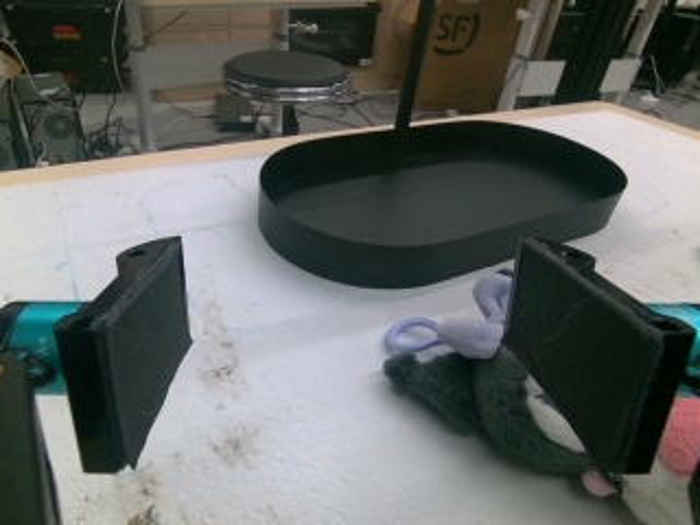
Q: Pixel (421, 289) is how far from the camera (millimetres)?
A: 283 mm.
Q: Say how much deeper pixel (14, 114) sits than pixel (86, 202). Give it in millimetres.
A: 887 mm.
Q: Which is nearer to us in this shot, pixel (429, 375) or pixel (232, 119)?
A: Pixel (429, 375).
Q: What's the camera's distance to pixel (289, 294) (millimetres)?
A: 265 mm.
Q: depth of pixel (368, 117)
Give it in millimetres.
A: 2504 mm.
